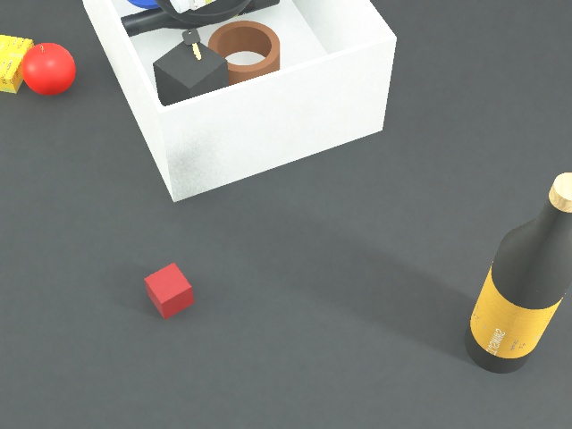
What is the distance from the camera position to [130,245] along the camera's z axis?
105.4 cm

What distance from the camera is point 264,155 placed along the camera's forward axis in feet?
3.596

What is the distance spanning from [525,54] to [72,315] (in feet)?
2.421

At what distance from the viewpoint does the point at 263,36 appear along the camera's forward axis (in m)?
1.205

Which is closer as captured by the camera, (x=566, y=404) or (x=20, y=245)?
(x=566, y=404)

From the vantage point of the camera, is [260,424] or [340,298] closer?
[260,424]

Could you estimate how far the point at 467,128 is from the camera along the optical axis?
1167mm

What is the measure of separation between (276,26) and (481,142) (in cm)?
35.3

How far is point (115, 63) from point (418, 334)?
0.548 meters

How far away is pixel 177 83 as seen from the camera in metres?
1.109

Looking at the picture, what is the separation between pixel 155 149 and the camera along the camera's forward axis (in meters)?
1.082

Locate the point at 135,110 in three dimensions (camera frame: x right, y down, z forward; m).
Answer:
(-0.201, -0.139, 1.142)

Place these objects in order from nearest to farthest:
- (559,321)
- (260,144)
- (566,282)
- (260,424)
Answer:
1. (566,282)
2. (260,424)
3. (559,321)
4. (260,144)

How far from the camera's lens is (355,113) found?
1.109m

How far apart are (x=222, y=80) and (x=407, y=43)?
11.63 inches

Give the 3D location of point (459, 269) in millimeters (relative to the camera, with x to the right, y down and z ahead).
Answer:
(211, 67, 1039)

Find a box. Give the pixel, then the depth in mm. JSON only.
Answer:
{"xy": [189, 73], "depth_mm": 1110}

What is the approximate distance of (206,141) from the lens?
1025mm
